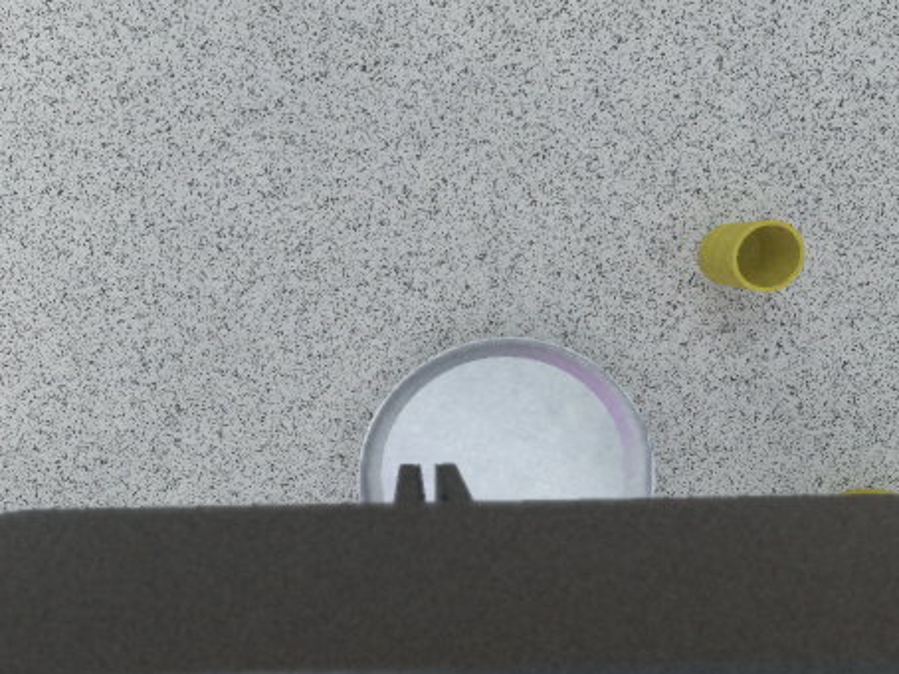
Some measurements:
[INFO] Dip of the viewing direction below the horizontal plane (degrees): 80°
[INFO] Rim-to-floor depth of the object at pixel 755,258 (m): 0.035m
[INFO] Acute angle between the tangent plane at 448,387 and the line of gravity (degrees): 90°
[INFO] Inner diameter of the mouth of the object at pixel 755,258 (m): 0.032m
